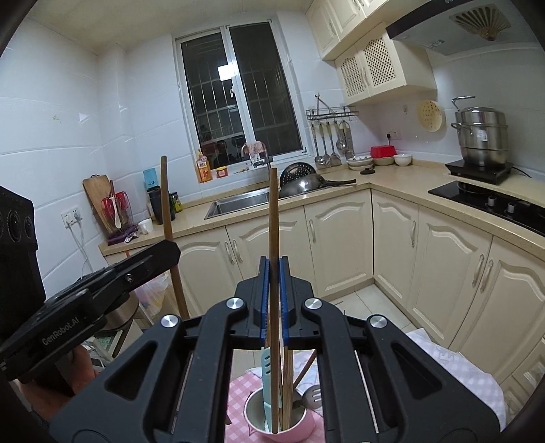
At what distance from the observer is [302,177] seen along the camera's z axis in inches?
50.36

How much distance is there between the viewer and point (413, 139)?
1268mm

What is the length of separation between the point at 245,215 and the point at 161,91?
1.23 metres

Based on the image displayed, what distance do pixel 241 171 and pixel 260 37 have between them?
4.071 feet

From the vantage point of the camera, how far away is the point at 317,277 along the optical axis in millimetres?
1263

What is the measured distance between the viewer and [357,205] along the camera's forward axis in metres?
1.17

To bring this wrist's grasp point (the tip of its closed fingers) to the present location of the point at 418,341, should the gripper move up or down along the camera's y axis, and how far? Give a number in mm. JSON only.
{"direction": "down", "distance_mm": 219}

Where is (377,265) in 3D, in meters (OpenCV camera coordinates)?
(0.697, 0.378, 1.274)

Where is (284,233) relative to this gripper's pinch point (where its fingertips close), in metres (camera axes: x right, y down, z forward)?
(0.054, 0.090, 1.013)

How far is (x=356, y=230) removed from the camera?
1216 millimetres

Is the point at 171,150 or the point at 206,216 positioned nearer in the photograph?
the point at 206,216

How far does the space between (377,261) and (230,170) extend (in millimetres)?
1281

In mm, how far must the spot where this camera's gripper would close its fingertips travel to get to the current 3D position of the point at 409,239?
1013

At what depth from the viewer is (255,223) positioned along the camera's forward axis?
3.613 ft

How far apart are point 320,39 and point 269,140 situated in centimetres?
101.1

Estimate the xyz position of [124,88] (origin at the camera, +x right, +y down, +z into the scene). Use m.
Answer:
(-1.196, -0.971, 1.143)

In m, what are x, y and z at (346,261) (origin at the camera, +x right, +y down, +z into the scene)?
(0.461, 0.328, 1.268)

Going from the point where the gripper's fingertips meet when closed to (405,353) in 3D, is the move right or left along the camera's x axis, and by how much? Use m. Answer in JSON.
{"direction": "right", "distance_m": 0.042}

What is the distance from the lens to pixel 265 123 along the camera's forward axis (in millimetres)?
1611

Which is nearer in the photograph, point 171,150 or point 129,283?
point 129,283

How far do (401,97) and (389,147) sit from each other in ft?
1.40

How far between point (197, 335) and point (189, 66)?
6.344ft

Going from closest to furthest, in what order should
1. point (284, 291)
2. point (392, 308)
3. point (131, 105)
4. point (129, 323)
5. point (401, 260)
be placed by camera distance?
point (284, 291)
point (129, 323)
point (401, 260)
point (392, 308)
point (131, 105)

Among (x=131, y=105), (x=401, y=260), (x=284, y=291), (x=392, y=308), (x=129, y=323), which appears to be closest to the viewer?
(x=284, y=291)

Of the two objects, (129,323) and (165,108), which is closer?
(129,323)

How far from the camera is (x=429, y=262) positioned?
74.7 cm

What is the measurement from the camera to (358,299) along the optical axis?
130.0 centimetres
